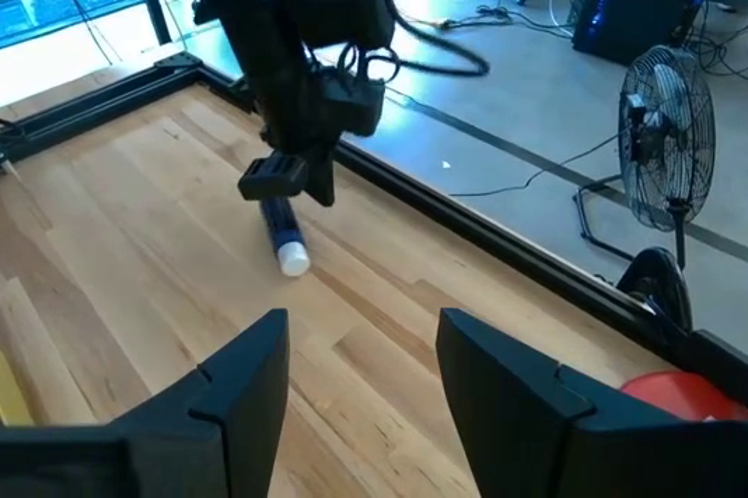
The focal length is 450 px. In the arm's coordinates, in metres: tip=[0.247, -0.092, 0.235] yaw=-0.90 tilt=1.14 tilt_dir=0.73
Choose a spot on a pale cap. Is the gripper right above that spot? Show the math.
Pale cap: pixel (294, 260)
Spot straight below the gripper: below the picture
Offset right in the picture ≈ -0.070 m
Offset up in the picture ≈ 0.229 m
Picture right, in the arm's axes = (cos(yaw), sin(yaw)) = (cos(-0.90), sin(-0.90)) = (0.622, -0.783)
Picture up, in the arm's axes = (-sin(yaw), cos(yaw)) = (0.783, 0.622)
Move = offset right × picture right + offset up × picture up = -0.070 × (0.622, -0.783) + 0.229 × (0.783, 0.622) = (0.136, 0.197) m
Goal = tip + move = (0.247, -0.092) + (0.136, 0.197) = (0.383, 0.105) m
Distance to move = √(0.136² + 0.197²) = 0.239 m
Lined up (within 0.02 m)? 0.239 ≥ 0.02, so no
